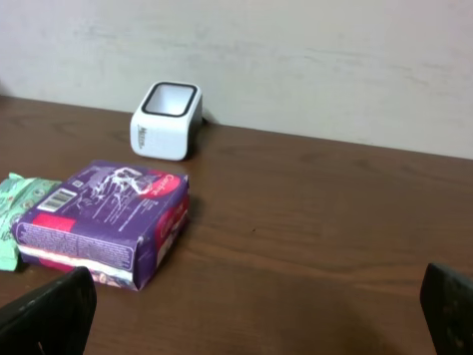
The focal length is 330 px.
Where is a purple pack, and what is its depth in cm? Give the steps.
Pixel: (104, 224)
Endpoints: (33, 206), (176, 236)
Span in the image = sqrt((176 - 33)**2 + (236 - 206)**2) = 146 px
True span ~ 12.6 cm
Depth = focal length * true span / span in the image = 330 * 12.6 / 146 = 28.5 cm
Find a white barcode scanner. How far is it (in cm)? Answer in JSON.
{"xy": [167, 118], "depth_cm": 46.0}
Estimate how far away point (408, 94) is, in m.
0.524
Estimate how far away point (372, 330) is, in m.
0.262
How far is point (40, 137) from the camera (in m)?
0.522
